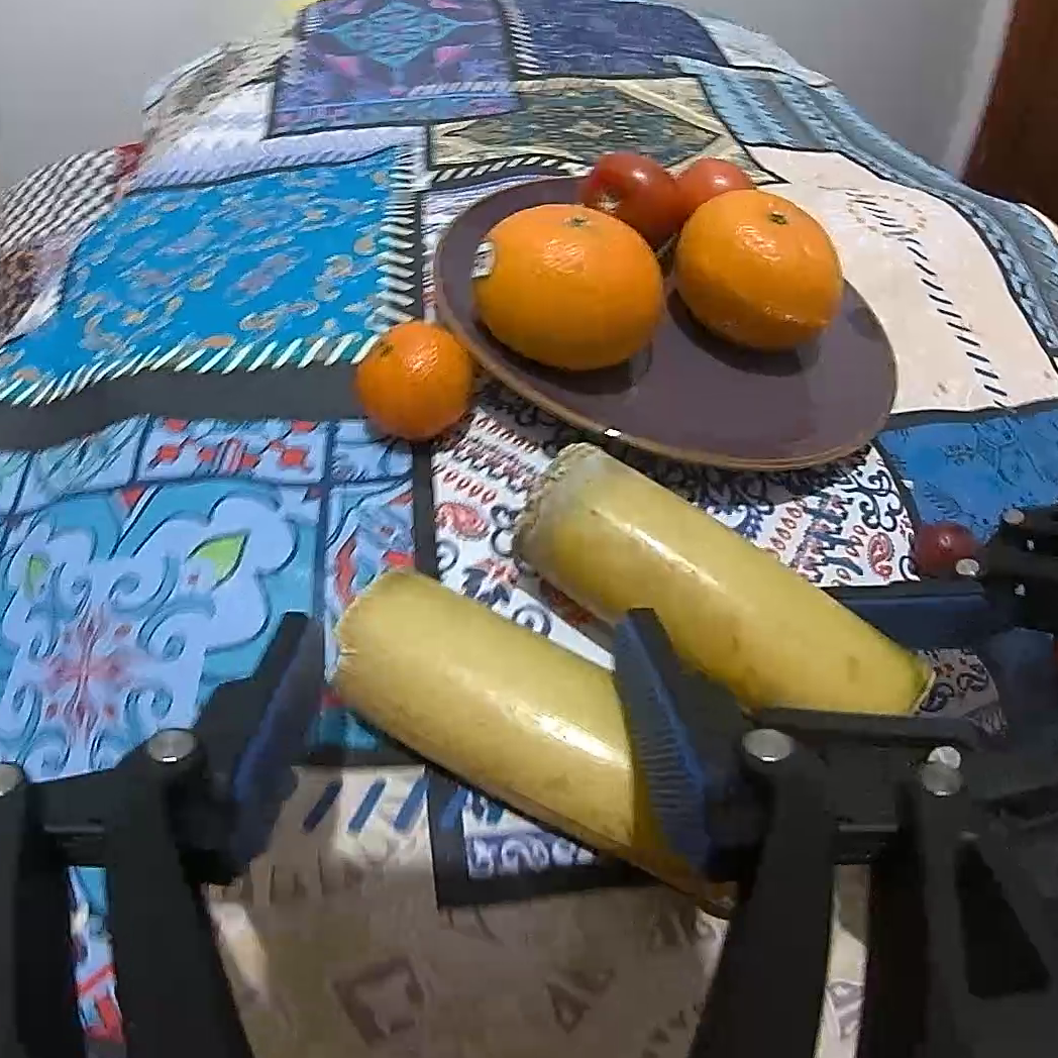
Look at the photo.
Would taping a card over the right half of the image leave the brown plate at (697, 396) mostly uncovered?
No
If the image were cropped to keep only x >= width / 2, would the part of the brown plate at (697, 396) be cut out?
No
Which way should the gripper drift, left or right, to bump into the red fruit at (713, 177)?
Right
